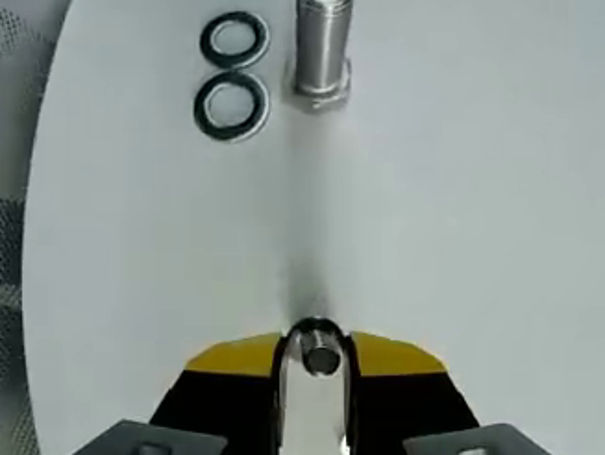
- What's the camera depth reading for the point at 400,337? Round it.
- 16cm or so.
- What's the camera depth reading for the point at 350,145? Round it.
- 17cm or so.
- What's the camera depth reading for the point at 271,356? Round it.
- 10cm or so.
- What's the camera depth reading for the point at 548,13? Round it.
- 19cm or so.
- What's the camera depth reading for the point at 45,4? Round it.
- 19cm or so.
